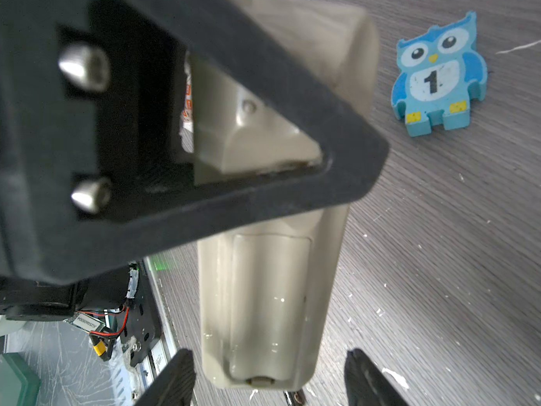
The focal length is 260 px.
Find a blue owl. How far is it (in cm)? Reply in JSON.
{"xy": [439, 84], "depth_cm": 17.4}
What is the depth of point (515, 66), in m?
0.17
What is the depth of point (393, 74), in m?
0.22
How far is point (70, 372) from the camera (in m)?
0.42
